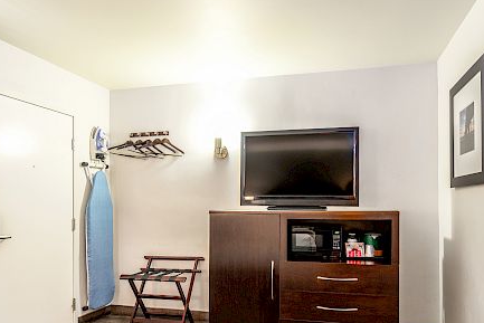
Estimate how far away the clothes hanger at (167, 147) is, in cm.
423.8
